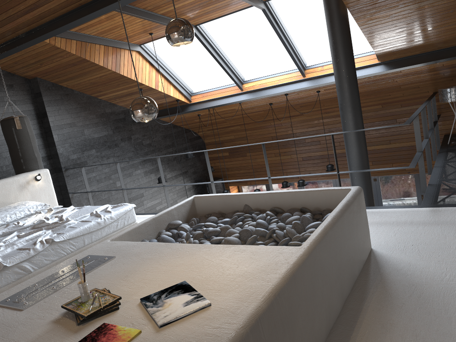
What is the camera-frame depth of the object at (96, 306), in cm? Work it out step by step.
Opposite edges: (61, 307), (121, 297)
Real span across the line of sight ≈ 32.2 cm
Span in pixels = √((121 - 61)² + (307 - 297)²) = 61 px
Focal length ≈ 390 px
Depth = focal length · real span / span in pixels = 390 · 32.2 / 61 = 205.9 cm
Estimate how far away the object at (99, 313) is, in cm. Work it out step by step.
Opposite edges: (75, 317), (118, 299)
Real span across the line of sight ≈ 25.1 cm
Span in pixels = √((118 - 75)² + (317 - 299)²) = 47 px
Depth = focal length · real span / span in pixels = 390 · 25.1 / 47 = 208.3 cm
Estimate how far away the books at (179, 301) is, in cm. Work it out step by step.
Opposite edges: (140, 299), (210, 305)
Real span across the line of sight ≈ 35.3 cm
Span in pixels = √((210 - 140)² + (305 - 299)²) = 70 px
Depth = focal length · real span / span in pixels = 390 · 35.3 / 70 = 196.7 cm
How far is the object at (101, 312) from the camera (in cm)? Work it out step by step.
Opposite edges: (75, 316), (120, 297)
Real span across the line of sight ≈ 26.1 cm
Span in pixels = √((120 - 75)² + (316 - 297)²) = 49 px
Depth = focal length · real span / span in pixels = 390 · 26.1 / 49 = 207.7 cm
